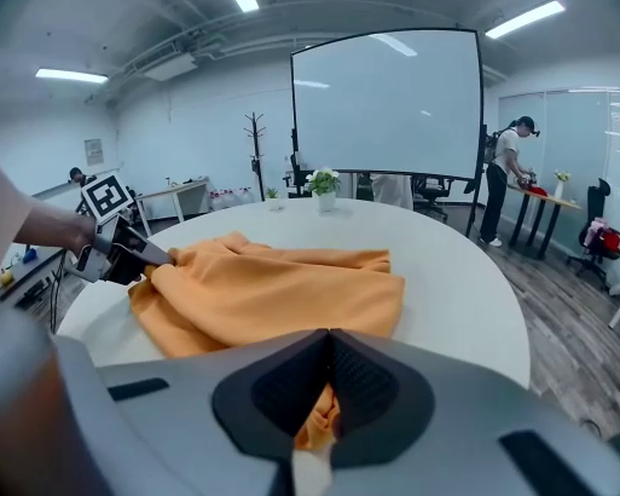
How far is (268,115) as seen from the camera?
8.546 feet

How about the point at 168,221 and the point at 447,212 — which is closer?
the point at 447,212

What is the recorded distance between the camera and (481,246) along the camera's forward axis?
5.317 ft

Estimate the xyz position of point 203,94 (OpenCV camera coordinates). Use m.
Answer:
(-2.011, -2.723, 2.493)

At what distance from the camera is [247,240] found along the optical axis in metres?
0.345

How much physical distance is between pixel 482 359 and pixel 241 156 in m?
3.570

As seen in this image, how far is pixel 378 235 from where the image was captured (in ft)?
1.368

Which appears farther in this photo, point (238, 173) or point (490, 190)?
point (238, 173)

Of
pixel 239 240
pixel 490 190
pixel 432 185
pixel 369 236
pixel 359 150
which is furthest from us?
pixel 432 185

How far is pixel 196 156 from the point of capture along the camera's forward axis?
9.803ft

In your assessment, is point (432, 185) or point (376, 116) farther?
point (432, 185)

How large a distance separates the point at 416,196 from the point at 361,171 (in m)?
2.373

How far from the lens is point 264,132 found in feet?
8.951

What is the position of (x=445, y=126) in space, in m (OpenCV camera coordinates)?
(0.719, -0.664, 0.709)

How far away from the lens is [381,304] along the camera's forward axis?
0.182 meters

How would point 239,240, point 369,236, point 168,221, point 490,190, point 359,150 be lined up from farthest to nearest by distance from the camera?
1. point 168,221
2. point 490,190
3. point 359,150
4. point 369,236
5. point 239,240

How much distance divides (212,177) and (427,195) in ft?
12.620

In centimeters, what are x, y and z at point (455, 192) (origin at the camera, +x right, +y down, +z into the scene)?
(288.2, -110.2, 288.6)

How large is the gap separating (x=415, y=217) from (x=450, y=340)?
1.494 ft

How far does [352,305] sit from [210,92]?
407.9 cm

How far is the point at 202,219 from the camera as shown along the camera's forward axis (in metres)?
0.693

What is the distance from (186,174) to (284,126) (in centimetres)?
215.1

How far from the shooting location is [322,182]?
1.870 feet
